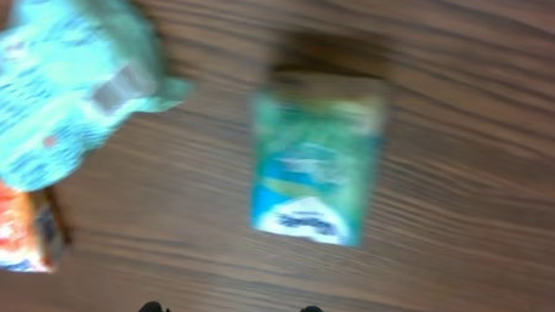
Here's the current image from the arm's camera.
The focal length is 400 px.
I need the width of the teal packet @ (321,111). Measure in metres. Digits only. 0.047
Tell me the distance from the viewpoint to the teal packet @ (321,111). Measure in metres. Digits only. 0.148
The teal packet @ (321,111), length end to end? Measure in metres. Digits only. 0.071
